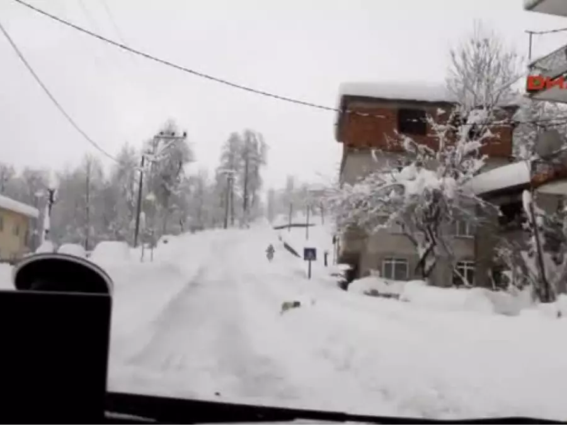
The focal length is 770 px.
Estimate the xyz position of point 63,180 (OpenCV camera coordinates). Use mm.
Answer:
(-6388, -936, 22571)

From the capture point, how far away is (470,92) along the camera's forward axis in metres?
31.7

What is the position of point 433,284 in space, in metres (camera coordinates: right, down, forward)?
(6.33, 3.04, 32.19)

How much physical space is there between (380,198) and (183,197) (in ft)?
76.4

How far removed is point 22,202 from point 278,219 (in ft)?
96.2

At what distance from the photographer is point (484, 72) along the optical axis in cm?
3132

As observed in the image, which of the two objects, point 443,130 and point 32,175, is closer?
point 32,175

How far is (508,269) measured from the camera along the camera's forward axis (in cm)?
3119

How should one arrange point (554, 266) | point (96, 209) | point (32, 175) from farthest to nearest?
point (96, 209) > point (554, 266) > point (32, 175)

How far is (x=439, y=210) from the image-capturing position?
30.5 metres

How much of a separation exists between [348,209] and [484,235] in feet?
21.1

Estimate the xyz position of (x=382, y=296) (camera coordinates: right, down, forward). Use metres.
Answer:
(3.57, 3.02, 27.48)

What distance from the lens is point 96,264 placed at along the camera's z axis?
8.08ft

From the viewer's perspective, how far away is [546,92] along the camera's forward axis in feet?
70.3

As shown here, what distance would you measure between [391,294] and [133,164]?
13.8m

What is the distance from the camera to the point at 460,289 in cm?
2264

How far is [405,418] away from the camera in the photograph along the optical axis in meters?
2.91

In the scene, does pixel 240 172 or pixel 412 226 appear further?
pixel 240 172

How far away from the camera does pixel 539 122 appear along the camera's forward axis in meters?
30.0

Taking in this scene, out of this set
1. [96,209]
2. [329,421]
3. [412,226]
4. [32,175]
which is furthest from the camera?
[96,209]

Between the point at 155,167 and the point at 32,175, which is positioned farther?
the point at 155,167

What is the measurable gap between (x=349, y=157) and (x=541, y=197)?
8679 mm

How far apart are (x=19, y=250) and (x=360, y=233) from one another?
14556 mm
